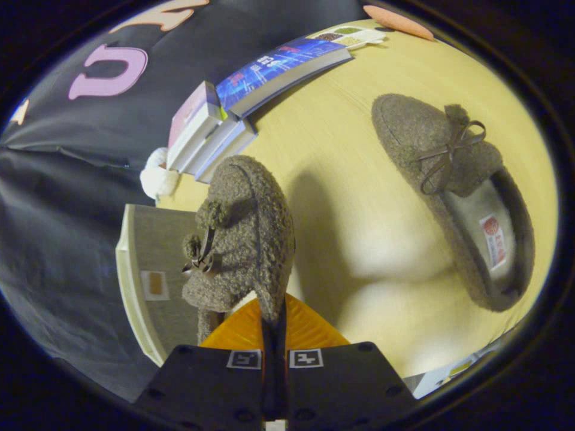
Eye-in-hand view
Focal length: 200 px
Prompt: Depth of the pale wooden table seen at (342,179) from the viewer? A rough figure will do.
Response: 22 centimetres.

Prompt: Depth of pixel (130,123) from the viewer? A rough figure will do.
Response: 51 centimetres.

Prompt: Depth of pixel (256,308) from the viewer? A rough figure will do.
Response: 11 centimetres.

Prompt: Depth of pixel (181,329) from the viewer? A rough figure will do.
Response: 16 centimetres.

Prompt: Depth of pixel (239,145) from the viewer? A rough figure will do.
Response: 33 centimetres.

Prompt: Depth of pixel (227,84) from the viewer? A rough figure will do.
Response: 32 centimetres.

